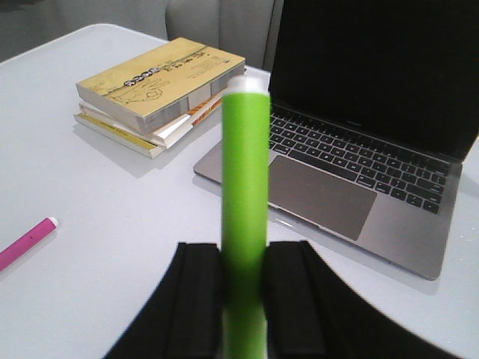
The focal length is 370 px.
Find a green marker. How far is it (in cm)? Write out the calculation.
Location: (247, 96)
Edges: (221, 217), (266, 217)
Size in the image = 266 - 221 = 45 px
Actual size: about 1.3 cm
Distance = focal length * actual size / size in the image = 370 * 1.3 / 45 = 10.7 cm
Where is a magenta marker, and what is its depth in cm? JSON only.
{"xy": [49, 224], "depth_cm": 40.3}
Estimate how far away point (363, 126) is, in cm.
55.5
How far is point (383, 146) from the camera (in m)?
0.525
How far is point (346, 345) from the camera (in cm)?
6.8
